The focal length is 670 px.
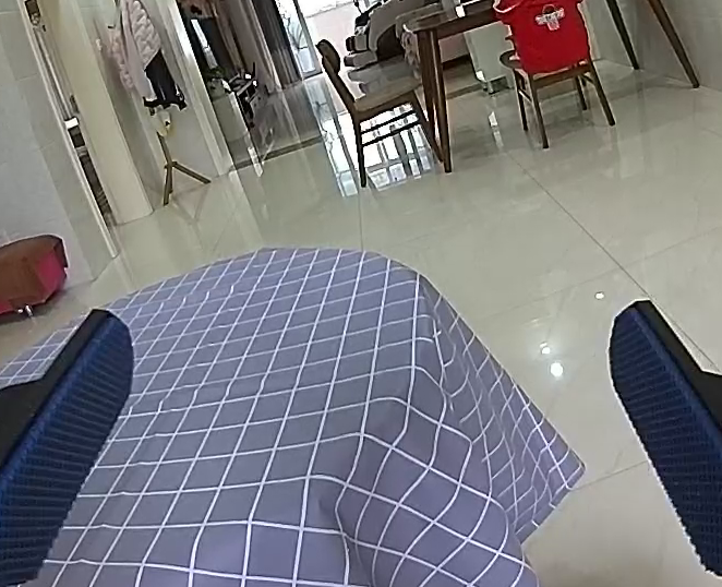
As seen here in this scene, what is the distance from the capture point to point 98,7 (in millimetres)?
4054

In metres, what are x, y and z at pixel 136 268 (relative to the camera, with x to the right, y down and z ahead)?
(-1.142, -0.091, 3.320)

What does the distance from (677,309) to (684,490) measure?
1608 mm

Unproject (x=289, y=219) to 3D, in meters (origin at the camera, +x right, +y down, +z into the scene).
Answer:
(-0.349, -0.357, 3.270)

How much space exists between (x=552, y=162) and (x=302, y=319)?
2.369 m

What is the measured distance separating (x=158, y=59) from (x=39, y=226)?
1.647m

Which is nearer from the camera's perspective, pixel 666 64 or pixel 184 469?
pixel 184 469

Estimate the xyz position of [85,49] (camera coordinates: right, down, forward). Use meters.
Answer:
(-1.791, -1.483, 3.845)

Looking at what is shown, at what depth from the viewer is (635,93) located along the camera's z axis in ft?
10.440

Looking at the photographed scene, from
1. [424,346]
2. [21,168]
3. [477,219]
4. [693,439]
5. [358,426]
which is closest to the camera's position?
[693,439]

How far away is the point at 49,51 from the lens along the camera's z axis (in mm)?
3794

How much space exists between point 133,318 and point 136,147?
383.3cm

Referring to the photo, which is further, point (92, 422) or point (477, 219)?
point (477, 219)

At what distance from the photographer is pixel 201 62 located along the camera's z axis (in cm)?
458.5

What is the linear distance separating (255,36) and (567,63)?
2.738 m

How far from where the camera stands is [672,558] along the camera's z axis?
0.953 metres

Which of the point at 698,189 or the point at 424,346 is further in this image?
the point at 698,189

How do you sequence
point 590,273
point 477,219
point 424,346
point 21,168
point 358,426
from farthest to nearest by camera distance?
point 21,168 > point 477,219 > point 590,273 > point 424,346 > point 358,426

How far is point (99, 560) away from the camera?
0.390 m

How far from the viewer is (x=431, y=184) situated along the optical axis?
301.7 cm

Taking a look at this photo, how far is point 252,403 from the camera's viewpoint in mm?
523

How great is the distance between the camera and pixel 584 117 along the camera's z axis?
10.311 ft

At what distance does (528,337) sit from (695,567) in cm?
85.8
